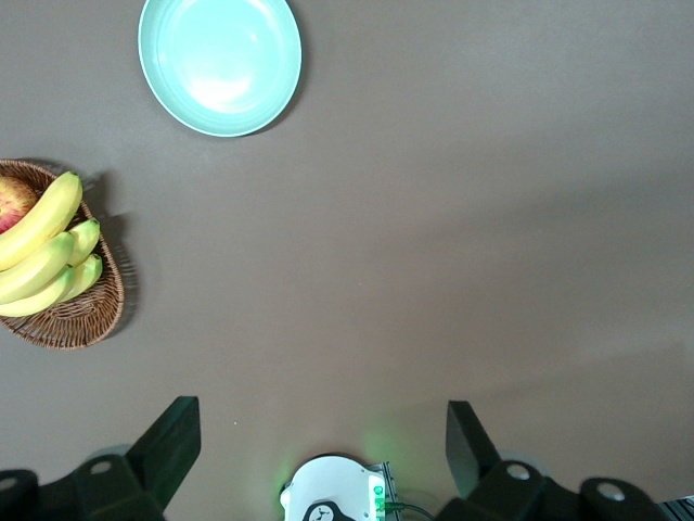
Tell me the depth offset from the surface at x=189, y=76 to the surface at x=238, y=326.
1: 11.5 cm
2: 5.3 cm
1
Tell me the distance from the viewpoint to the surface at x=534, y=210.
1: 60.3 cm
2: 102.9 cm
1
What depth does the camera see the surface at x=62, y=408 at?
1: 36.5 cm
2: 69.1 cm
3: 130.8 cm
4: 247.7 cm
2
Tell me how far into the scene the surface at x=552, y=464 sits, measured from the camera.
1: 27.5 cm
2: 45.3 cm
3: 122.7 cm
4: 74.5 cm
4
